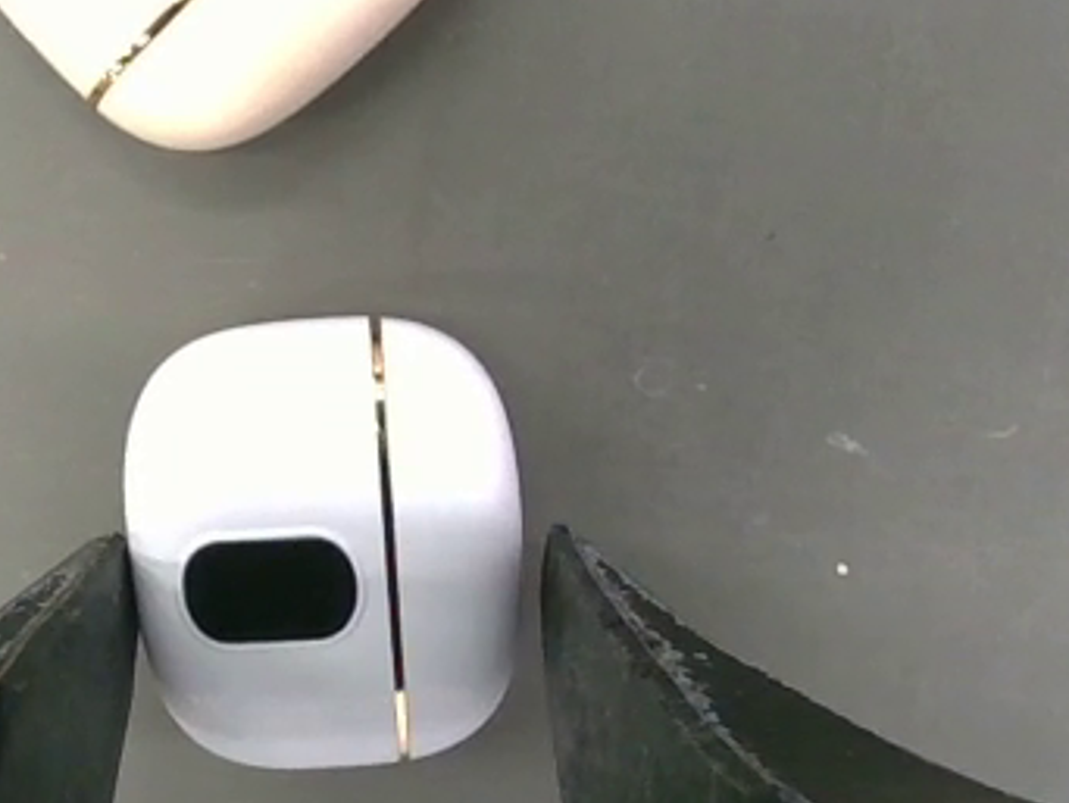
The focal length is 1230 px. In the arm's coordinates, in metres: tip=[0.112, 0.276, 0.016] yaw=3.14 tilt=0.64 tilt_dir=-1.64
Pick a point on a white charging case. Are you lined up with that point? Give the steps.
White charging case: at (320, 470)
Where the gripper would land if lowered vertically: (341, 566)
Gap right in the image ≈ -0.003 m
Gap up in the image ≈ 0.017 m
Image right, in the arm's axes = (cos(yaw), sin(yaw)) = (cos(3.14), sin(3.14)) = (-1.000, 0.002)
Image up, in the arm's axes = (-sin(yaw), cos(yaw)) = (-0.002, -1.000)
Move = gap right × image right + gap up × image up = -0.003 × (-1.000, 0.002) + 0.017 × (-0.002, -1.000) = (0.003, -0.017) m
New position = tip + move = (0.112, 0.276) + (0.003, -0.017) = (0.115, 0.259) m
Distance to move = √(0.003² + (-0.017)²) = 0.017 m
Lined up (within 0.02 m)? 0.017 < 0.02, so yes
